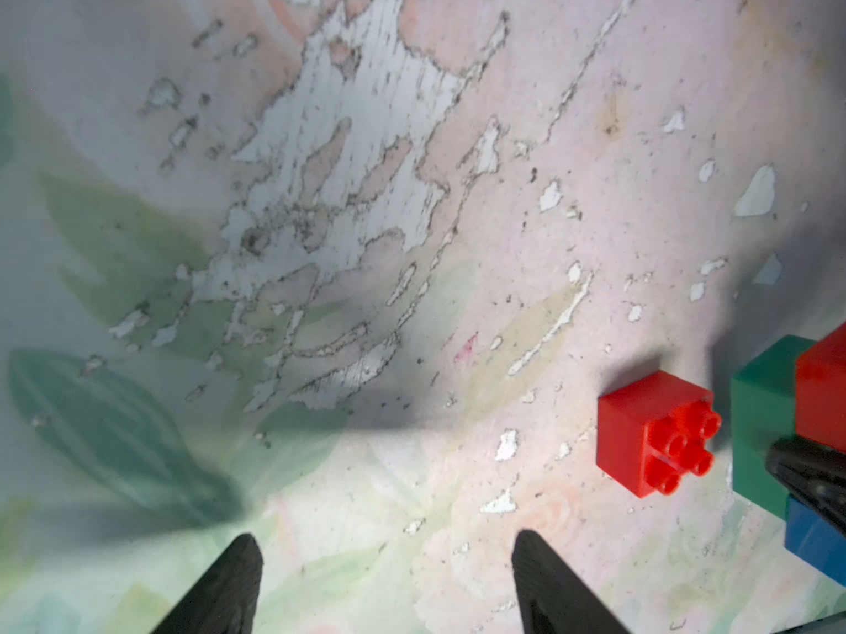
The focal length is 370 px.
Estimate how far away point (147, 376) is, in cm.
8.5
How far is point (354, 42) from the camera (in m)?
0.08
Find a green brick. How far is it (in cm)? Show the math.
Location: (763, 384)
Edges: (750, 499), (776, 342)
Span in pixels = √((776 − 750)² + (499 − 342)²) = 159 px
Physical span ≈ 6.6 cm
Depth = focal length × physical span / span in pixels = 370 × 6.6 / 159 = 15.4 cm
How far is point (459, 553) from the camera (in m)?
0.14
